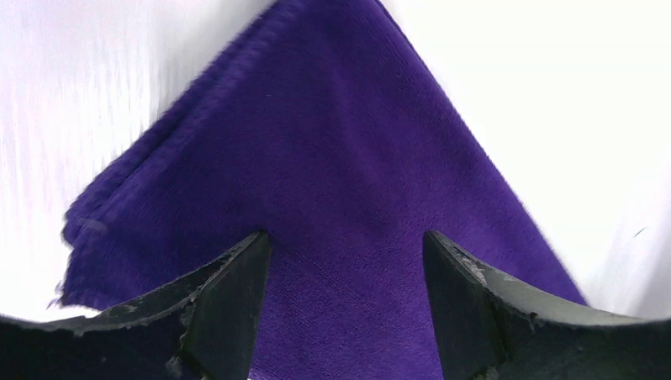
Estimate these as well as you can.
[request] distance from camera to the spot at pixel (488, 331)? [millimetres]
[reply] 78 millimetres
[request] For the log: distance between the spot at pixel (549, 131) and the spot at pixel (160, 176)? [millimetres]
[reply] 182 millimetres
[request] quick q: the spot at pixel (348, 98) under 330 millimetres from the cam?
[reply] yes
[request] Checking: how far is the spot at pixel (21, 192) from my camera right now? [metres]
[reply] 0.128 metres
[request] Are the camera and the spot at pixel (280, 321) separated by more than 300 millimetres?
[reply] no
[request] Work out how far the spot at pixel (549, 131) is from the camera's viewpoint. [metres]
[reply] 0.181 metres
